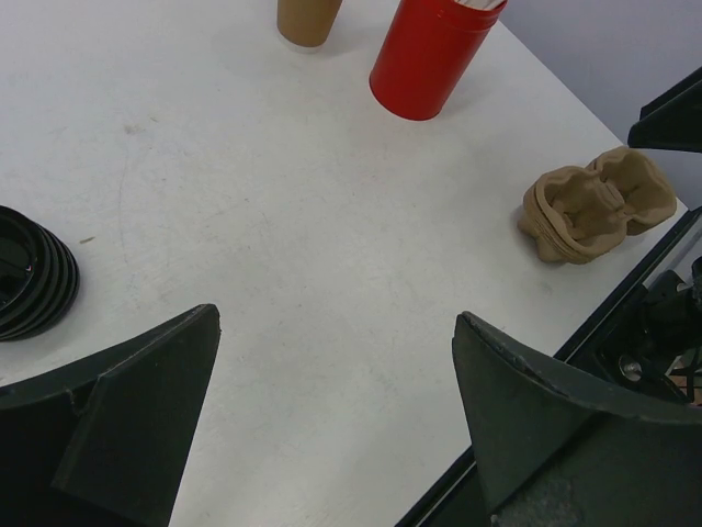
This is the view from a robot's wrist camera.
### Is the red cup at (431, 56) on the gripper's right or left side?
Right.

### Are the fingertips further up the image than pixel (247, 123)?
No.

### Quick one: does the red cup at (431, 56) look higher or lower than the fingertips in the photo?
Higher.

